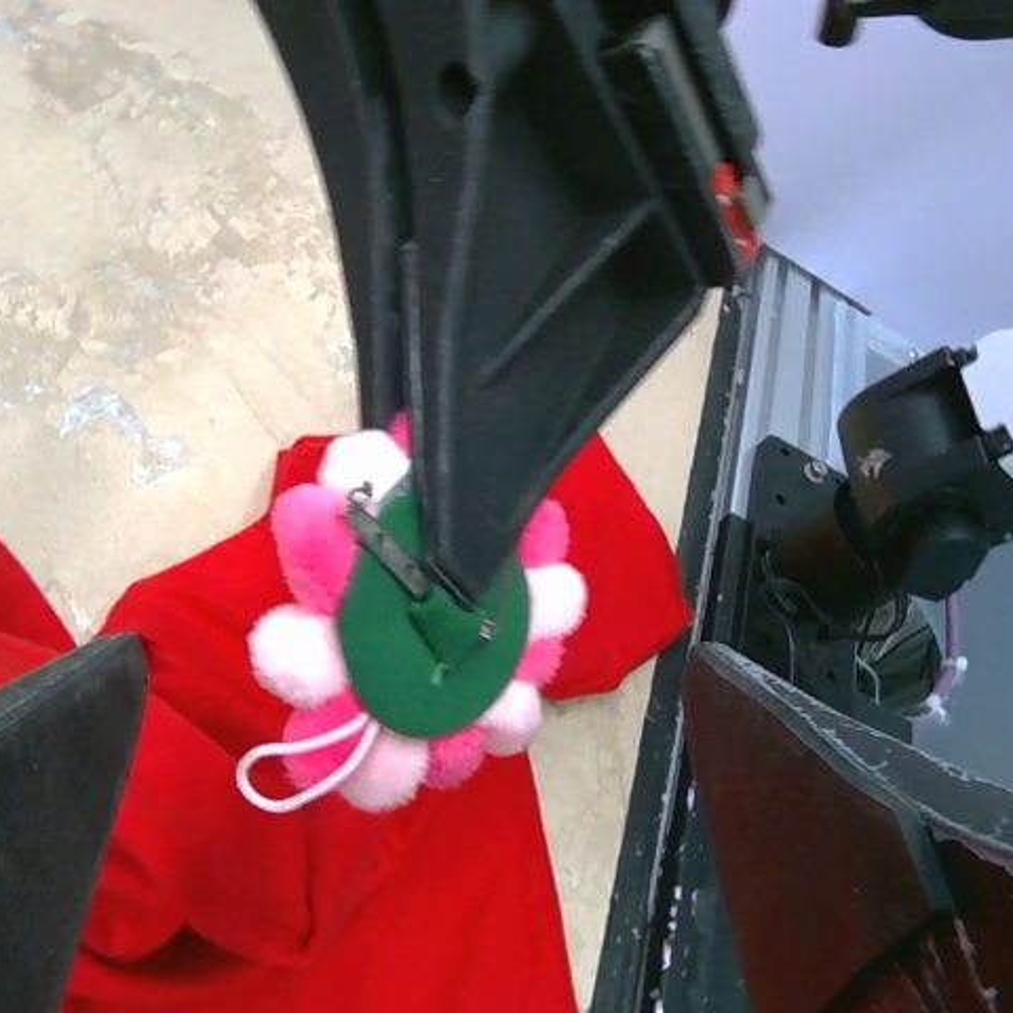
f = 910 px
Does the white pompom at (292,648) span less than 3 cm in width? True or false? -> true
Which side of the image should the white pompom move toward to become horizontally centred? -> right
